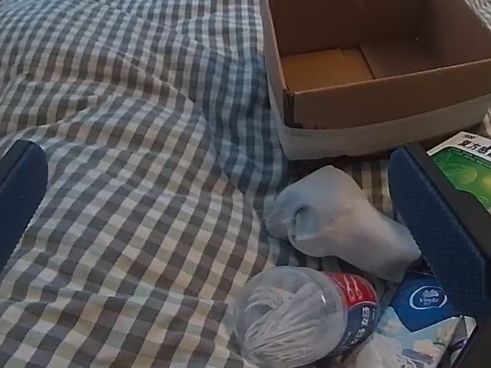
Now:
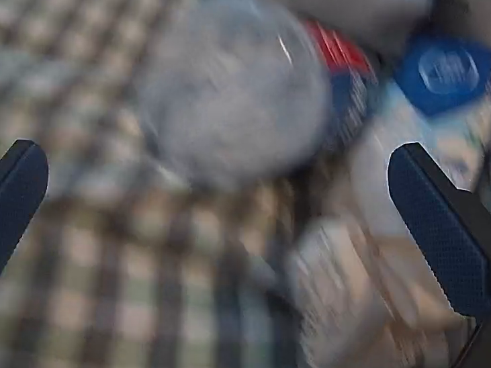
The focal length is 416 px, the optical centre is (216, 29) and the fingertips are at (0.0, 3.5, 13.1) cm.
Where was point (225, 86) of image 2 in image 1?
[285, 315]
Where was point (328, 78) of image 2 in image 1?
[347, 311]
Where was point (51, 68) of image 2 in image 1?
[169, 295]
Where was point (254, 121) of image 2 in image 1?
[300, 335]
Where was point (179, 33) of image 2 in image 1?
[252, 274]
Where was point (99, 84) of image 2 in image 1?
[204, 307]
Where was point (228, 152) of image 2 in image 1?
[282, 350]
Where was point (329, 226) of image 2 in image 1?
out of view
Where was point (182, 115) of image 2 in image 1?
[255, 328]
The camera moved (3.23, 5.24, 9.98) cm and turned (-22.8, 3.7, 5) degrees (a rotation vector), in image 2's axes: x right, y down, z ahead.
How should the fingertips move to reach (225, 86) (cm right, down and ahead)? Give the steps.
Match in image 1: (285, 315)
Lens distortion: too large to triangulate
Estimated depth ≈ 14.1 cm
Right of the camera = (x − centre x) × depth / focal length = (225 − 216) × 14.1 / 416 = 0.3 cm
Down from the camera = (y − centre y) × depth / focal length = (86 − 29) × 14.1 / 416 = 1.9 cm
Offset = (right, down, depth) − fingertips = (0.3, 1.9, 14.1) − (0.0, 3.5, 13.1) = (0.3, -1.6, 1.0) cm
Between the fingers? maybe
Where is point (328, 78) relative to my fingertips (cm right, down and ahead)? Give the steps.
Match in image 1: (347, 311)
Lens distortion: too large to triangulate
Estimated depth ≈ 13.7 cm
Right of the camera = (x − centre x) × depth / focal length = (328 − 216) × 13.7 / 416 = 3.7 cm
Down from the camera = (y − centre y) × depth / focal length = (78 − 29) × 13.7 / 416 = 1.6 cm
Offset = (right, down, depth) − fingertips = (3.7, 1.6, 13.7) − (0.0, 3.5, 13.1) = (3.7, -1.9, 0.6) cm
Between the fingers? maybe
